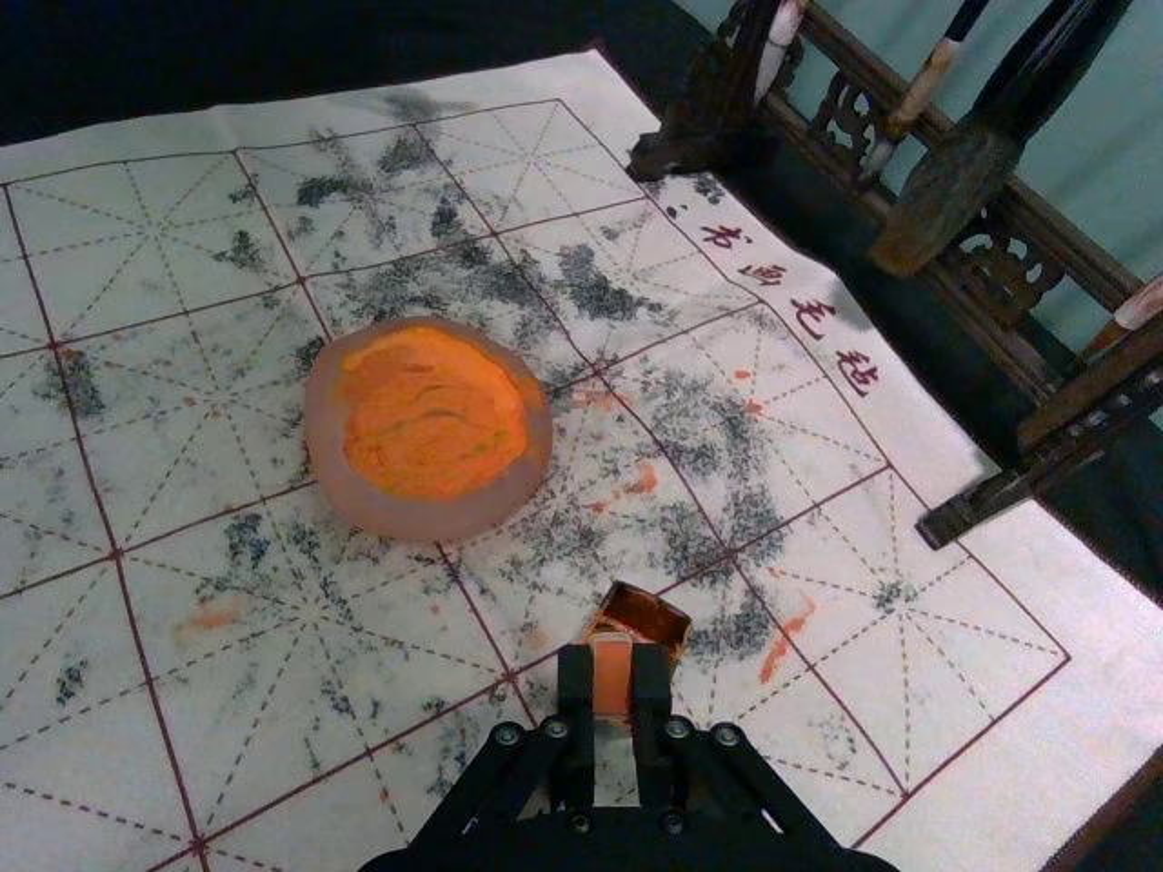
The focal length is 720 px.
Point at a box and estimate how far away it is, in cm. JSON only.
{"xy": [655, 616], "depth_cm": 22.9}
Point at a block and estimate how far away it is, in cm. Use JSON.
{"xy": [611, 662], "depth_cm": 15.3}
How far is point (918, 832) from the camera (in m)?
0.232
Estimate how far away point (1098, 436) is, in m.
0.267
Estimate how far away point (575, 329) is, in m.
0.334
